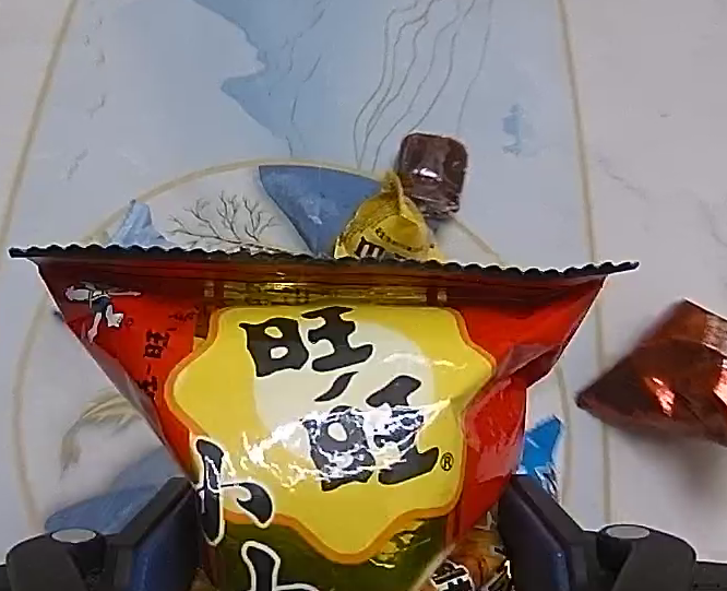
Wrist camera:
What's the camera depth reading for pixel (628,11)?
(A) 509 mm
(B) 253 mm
A
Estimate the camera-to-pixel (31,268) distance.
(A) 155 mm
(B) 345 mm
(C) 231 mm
B
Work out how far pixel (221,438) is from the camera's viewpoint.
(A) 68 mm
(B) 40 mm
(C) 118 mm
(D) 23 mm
C
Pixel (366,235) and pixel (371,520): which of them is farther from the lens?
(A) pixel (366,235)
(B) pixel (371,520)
A
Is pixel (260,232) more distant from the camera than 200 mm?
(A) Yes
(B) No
A
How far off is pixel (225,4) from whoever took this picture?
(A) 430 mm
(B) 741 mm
A
